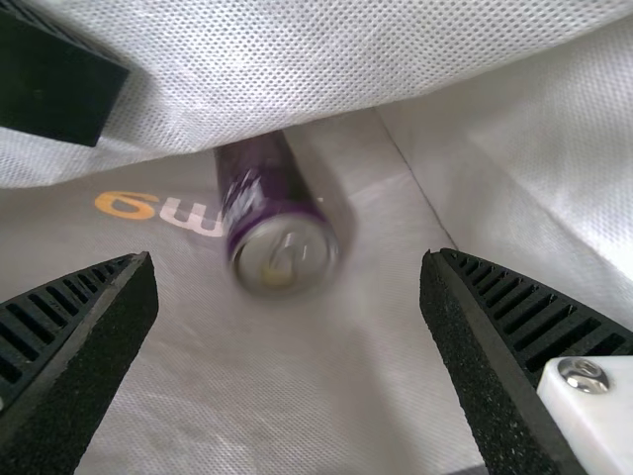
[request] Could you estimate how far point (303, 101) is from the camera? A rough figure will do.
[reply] In camera coordinates, point (303, 101) has a depth of 10 centimeters.
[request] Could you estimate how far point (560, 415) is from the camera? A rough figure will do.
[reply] In camera coordinates, point (560, 415) has a depth of 6 centimeters.
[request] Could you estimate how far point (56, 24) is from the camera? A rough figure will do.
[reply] In camera coordinates, point (56, 24) has a depth of 9 centimeters.
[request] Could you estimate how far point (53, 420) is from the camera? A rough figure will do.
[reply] In camera coordinates, point (53, 420) has a depth of 7 centimeters.
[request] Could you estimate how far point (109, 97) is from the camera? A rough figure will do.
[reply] In camera coordinates, point (109, 97) has a depth of 9 centimeters.
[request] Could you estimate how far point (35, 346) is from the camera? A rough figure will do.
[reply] In camera coordinates, point (35, 346) has a depth of 7 centimeters.
